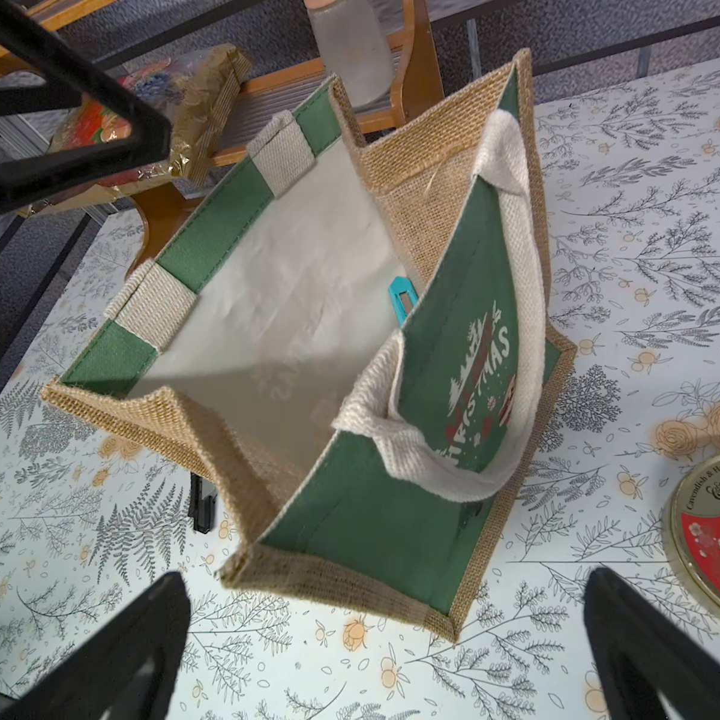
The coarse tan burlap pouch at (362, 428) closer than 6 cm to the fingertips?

Yes

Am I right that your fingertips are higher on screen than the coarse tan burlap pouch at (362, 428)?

No

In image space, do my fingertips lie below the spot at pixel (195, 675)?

No

